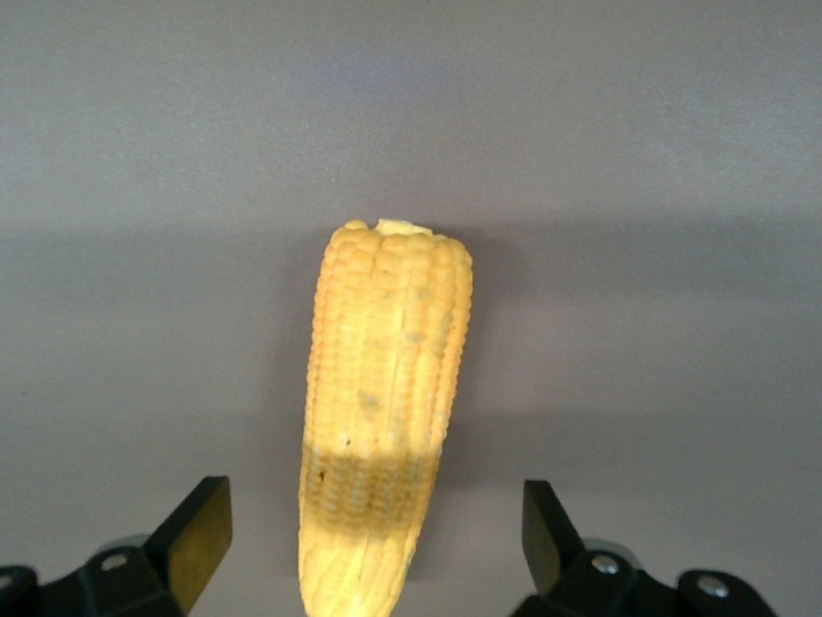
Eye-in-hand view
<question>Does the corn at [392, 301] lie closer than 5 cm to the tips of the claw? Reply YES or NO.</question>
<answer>NO.</answer>
